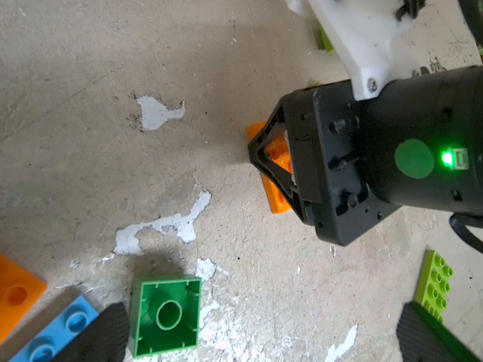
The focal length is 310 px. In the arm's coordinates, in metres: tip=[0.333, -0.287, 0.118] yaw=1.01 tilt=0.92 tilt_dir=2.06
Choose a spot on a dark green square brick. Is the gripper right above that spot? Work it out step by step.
Dark green square brick: at (167, 313)
Spot straight below the gripper: (180, 290)
Offset right in the picture ≈ -0.006 m
Offset up in the picture ≈ -0.010 m
Picture right, in the arm's axes = (cos(yaw), sin(yaw)) = (cos(1.01), sin(1.01)) = (0.532, 0.847)
Picture up, in the arm's axes = (-sin(yaw), cos(yaw)) = (-0.847, 0.532)
Move = offset right * picture right + offset up * picture up = -0.006 * (0.532, 0.847) + (-0.010) * (-0.847, 0.532) = (0.005, -0.010) m
Target = tip + move = (0.333, -0.287) + (0.005, -0.010) = (0.338, -0.297) m
Length of the move = sqrt(0.005^2 + (-0.010)^2) = 0.011 m
Lined up (within 0.02 m)? 0.011 < 0.02, so yes
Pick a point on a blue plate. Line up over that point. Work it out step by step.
Blue plate: at (32, 358)
Spot straight below the gripper: (180, 290)
Offset right in the picture ≈ -0.061 m
Offset up in the picture ≈ -0.022 m
Picture right, in the arm's axes = (cos(yaw), sin(yaw)) = (cos(1.01), sin(1.01)) = (0.532, 0.847)
Picture up, in the arm's axes = (-sin(yaw), cos(yaw)) = (-0.847, 0.532)
Move = offset right * picture right + offset up * picture up = -0.061 * (0.532, 0.847) + (-0.022) * (-0.847, 0.532) = (-0.014, -0.063) m
Target = tip + move = (0.333, -0.287) + (-0.014, -0.063) = (0.319, -0.350) m
Length of the move = sqrt((-0.014)^2 + (-0.063)^2) = 0.065 m
Lined up already (within 0.02 m)? 0.065 >= 0.02, so no
